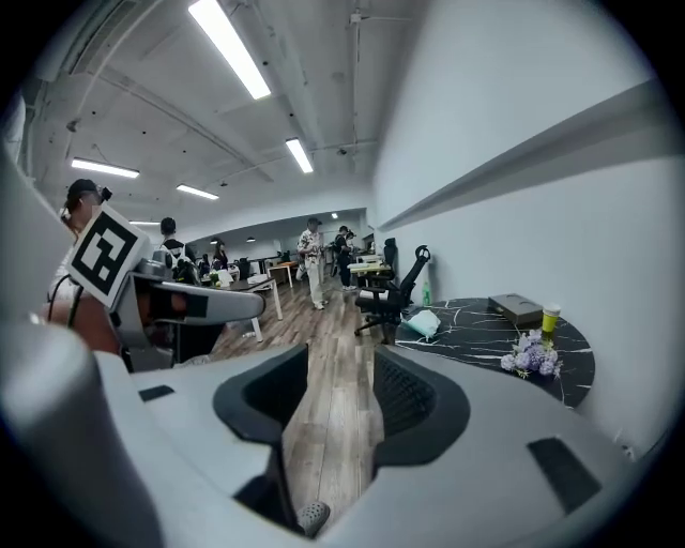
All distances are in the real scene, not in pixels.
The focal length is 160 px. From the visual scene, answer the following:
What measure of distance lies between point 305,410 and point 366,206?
431.2 centimetres

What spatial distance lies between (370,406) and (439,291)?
4.262 ft

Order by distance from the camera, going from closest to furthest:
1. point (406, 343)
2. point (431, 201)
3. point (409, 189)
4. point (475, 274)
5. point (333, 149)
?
point (406, 343) < point (475, 274) < point (431, 201) < point (409, 189) < point (333, 149)

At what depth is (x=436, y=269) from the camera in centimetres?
160.8

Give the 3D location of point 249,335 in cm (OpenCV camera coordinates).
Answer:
(-133.6, 97.3, 206.8)

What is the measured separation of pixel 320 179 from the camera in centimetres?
404.4

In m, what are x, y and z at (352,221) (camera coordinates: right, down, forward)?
(0.367, -1.601, 5.257)

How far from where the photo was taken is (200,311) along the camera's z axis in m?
0.110

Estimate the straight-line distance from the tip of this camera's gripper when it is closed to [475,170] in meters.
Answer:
1.175

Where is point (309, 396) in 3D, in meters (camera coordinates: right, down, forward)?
(-0.249, 1.000, 1.056)

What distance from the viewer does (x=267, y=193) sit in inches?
163.50

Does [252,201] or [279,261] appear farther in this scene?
[279,261]

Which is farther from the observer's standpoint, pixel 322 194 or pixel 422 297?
pixel 322 194

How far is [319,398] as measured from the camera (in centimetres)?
103.1

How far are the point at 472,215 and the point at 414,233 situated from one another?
3.763 ft

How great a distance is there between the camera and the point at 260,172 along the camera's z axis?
3603 mm

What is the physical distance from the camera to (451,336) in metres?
0.524

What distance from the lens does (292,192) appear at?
4.137m

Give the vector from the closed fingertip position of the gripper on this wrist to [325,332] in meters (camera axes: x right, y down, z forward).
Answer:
(-0.205, 0.801, 1.969)

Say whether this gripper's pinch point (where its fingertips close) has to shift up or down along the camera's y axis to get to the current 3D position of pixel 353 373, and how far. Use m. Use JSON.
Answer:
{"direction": "down", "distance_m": 0.872}

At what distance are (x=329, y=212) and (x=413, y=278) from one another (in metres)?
3.361

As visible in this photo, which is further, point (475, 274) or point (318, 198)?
point (318, 198)

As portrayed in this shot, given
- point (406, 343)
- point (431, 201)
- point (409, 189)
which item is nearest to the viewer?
point (406, 343)

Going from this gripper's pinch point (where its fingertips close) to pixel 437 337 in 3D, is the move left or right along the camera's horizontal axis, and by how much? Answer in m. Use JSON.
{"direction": "right", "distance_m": 0.376}

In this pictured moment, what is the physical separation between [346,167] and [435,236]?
326.9cm

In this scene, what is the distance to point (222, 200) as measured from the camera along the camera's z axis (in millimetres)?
4161

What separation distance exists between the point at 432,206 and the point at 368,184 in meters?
3.025
